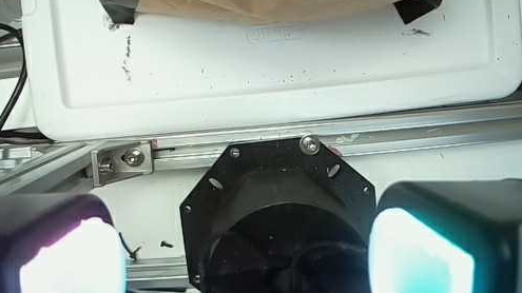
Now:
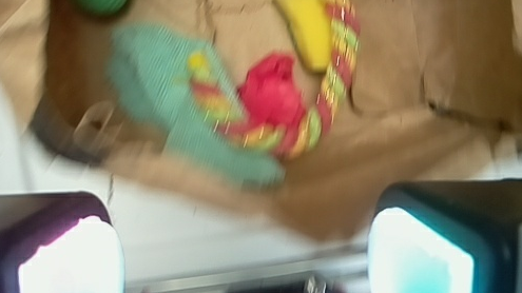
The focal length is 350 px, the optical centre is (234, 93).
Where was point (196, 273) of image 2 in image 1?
[200, 128]
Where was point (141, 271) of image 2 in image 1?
[151, 125]
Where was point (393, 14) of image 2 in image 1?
out of view
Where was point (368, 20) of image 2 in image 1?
out of view
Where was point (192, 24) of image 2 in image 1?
out of view
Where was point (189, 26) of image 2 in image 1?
out of view
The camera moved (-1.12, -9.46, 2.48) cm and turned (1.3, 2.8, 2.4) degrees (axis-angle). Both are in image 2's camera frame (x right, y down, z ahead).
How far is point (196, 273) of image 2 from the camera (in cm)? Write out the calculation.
Match in image 1: (200, 128)
Lens distortion: small
With the camera's turn undone = (200, 128) rotated by (-1.3, -2.8, -2.4) degrees = (184, 138)
Disparity in y = 138 - 273 = -135 px
Pixels from centre = 138 - 93 = 45 px
Depth = (focal length * move down - pixels from centre * move ahead) / disparity = (350 * (-9.46) - 45 * 2.48) / (-135) = (-3311 - 111.6) / (-135) = -3422.6 / (-135) = 25.4 cm
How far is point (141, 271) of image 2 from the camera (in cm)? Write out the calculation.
Match in image 1: (151, 125)
Lens distortion: small
With the camera's turn undone = (151, 125) rotated by (-1.3, -2.8, -2.4) degrees = (134, 137)
Disparity in y = 137 - 271 = -134 px
Pixels from centre = 137 - 93 = 44 px
Depth = (focal length * move down - pixels from centre * move ahead) / disparity = (350 * (-9.46) - 44 * 2.48) / (-134) = (-3311 - 109.12) / (-134) = -3420.12 / (-134) = 25.5 cm
